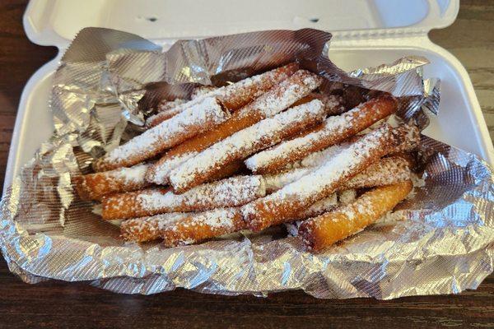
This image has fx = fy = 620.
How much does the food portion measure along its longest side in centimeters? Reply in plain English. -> Around 16.5 cm long.
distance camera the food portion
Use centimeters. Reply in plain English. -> The camera is 28.7 cm from the food portion.
